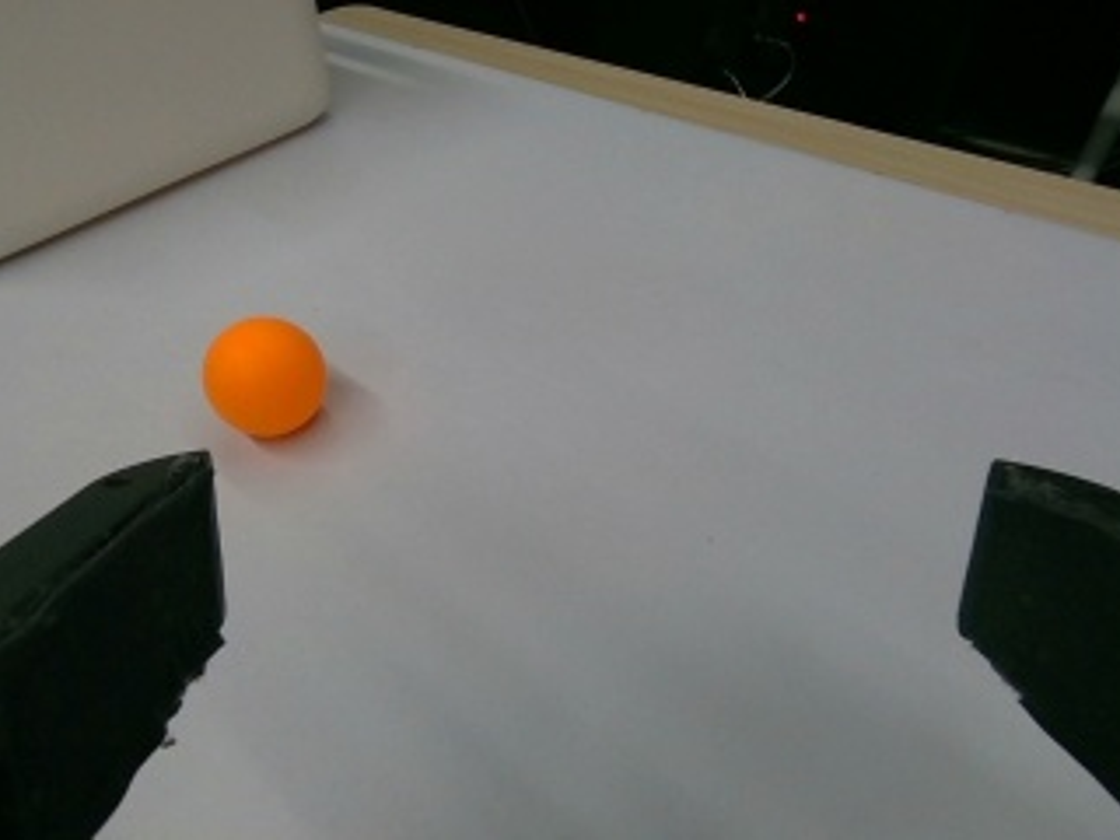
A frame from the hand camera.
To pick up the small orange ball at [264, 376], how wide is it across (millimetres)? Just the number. 38
